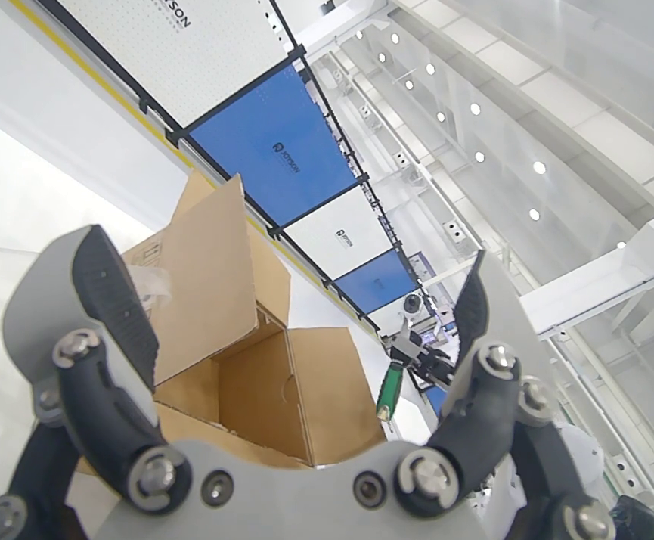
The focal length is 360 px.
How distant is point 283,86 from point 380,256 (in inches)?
109.95

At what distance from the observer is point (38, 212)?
1.480ft

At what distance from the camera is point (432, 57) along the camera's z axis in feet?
31.92

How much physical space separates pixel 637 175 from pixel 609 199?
106.0 centimetres

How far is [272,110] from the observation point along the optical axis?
2.64 m

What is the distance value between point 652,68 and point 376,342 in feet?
23.84

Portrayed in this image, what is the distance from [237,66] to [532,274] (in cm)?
927.1

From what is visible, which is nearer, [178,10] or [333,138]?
[178,10]

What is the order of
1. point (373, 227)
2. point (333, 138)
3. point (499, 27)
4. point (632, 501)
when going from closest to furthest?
point (632, 501) < point (333, 138) < point (373, 227) < point (499, 27)

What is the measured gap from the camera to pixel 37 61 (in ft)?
4.82

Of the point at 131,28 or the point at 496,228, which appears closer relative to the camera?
the point at 131,28

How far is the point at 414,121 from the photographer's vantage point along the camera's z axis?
421.82 inches

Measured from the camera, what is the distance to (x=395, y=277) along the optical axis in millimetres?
5431

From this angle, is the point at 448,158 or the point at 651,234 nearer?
the point at 651,234

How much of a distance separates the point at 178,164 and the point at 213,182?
19.13 inches

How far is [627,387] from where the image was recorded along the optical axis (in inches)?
364.91

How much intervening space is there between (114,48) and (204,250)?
235.0cm

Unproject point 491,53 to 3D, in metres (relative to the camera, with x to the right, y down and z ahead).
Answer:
(4.053, -5.324, 8.624)

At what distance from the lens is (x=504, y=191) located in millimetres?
10112

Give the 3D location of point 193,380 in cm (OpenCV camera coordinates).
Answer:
(-22.2, 18.5, 60.1)

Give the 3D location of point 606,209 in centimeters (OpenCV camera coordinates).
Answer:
(621.3, -133.2, 823.1)

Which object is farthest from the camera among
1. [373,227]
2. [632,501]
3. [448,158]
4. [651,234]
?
[448,158]

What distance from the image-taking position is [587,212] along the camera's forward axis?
8.69 metres
